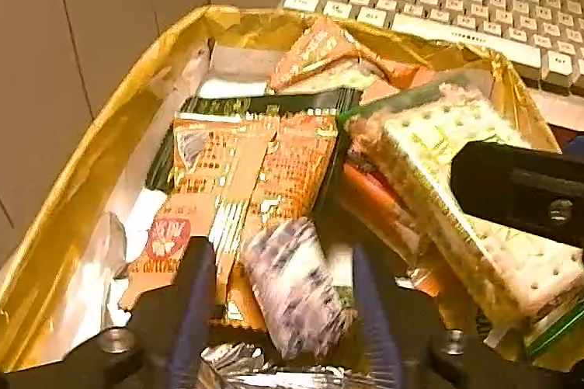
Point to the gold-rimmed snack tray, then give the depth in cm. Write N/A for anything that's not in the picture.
column 73, row 211, 15.6 cm
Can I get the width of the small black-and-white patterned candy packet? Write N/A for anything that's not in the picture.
2.0 cm
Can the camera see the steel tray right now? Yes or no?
no
